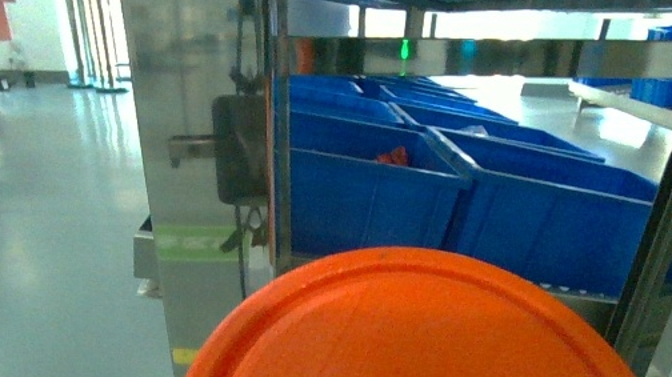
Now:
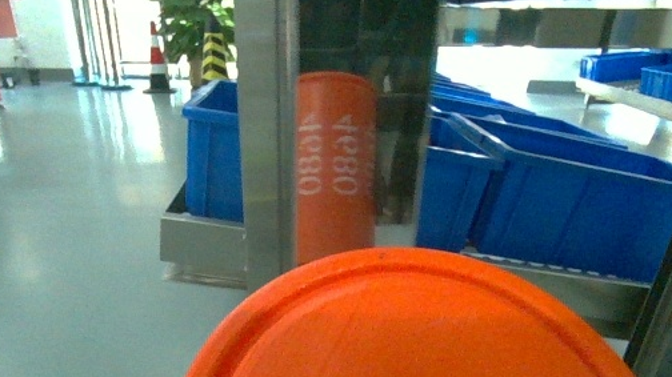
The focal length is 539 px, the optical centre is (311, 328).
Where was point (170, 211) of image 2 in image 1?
[143, 229]
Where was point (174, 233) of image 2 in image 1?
[147, 251]
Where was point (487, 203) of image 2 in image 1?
[457, 220]
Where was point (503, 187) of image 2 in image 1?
[471, 205]
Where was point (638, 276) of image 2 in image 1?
[607, 292]
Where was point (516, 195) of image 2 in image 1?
[485, 213]
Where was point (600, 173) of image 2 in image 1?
[567, 192]
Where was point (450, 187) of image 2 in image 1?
[419, 205]
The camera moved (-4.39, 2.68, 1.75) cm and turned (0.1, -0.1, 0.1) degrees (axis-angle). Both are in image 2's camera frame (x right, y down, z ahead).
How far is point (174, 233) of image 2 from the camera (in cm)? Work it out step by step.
Same point in image 1: (147, 251)
Lens distortion: small
Corrected for the turn = (147, 251) rotated by (-0.1, 0.1, -0.1) degrees = (148, 252)
Shift in x = 148 - 174 = -26 px
Pixels from centre = 148 - 311 = -163 px
Depth = (focal length * move right - pixels from centre * move ahead) / shift = (539 * (-4.39) - (-163) * 1.75) / (-26) = (-2366.21 - (-285.25)) / (-26) = -2080.96 / (-26) = 80.0 cm
